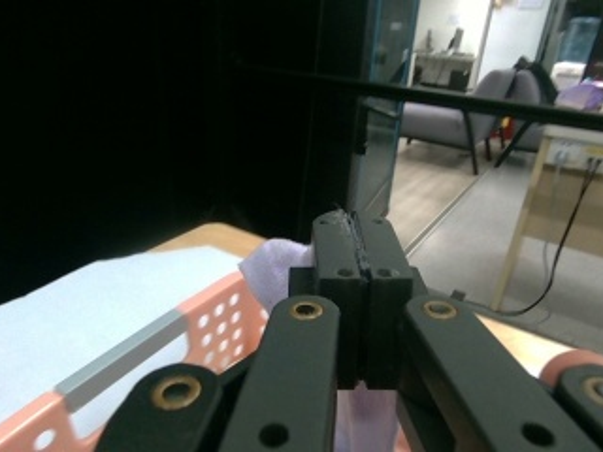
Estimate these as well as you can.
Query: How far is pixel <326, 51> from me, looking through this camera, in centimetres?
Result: It's 129.9 centimetres away.
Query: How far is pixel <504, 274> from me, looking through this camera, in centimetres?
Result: It's 149.6 centimetres away.
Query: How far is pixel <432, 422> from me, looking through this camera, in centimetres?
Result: It's 6.8 centimetres away.
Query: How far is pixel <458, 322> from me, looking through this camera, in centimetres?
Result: It's 6.8 centimetres away.
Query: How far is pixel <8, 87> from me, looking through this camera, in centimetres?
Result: It's 95.2 centimetres away.
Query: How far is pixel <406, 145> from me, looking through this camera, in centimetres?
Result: It's 389.0 centimetres away.
